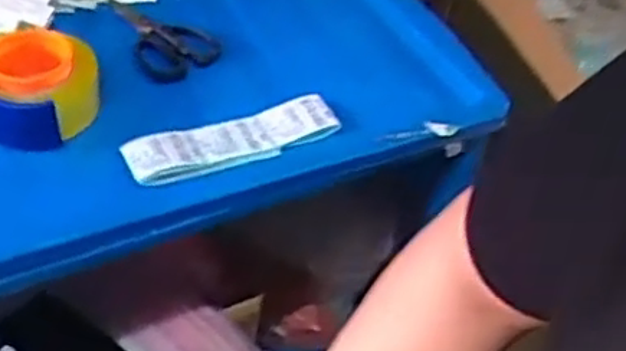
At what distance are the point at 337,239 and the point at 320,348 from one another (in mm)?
158

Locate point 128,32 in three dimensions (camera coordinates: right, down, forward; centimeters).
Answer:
(-20.9, -16.3, 92.2)

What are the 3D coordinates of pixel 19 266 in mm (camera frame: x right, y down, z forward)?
(-239, 75, 662)

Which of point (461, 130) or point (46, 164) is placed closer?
point (46, 164)

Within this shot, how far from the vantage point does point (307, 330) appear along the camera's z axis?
110.4cm

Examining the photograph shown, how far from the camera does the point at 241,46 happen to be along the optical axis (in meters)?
0.96

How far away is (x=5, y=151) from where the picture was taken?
0.76 meters

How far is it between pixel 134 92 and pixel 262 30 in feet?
0.74

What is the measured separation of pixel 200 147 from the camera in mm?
791

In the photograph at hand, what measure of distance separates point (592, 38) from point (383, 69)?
24.72 inches

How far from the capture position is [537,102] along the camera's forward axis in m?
1.51

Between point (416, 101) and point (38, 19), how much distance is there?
0.47m

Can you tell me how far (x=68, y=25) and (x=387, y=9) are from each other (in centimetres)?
40.8

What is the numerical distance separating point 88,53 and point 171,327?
305mm

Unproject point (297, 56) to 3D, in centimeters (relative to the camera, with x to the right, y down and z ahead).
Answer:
(-2.0, -14.8, 102.6)

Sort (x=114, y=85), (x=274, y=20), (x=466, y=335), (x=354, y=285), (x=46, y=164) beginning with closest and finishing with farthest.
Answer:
(x=466, y=335)
(x=46, y=164)
(x=114, y=85)
(x=274, y=20)
(x=354, y=285)

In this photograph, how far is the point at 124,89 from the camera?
843 mm

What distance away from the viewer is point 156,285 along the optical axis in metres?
1.04

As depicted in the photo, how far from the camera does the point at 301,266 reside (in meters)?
1.09

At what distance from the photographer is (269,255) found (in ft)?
3.50

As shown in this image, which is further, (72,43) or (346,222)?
(346,222)

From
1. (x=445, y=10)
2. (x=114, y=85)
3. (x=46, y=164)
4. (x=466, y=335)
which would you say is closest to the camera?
(x=466, y=335)

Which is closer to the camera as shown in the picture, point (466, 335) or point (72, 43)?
point (466, 335)
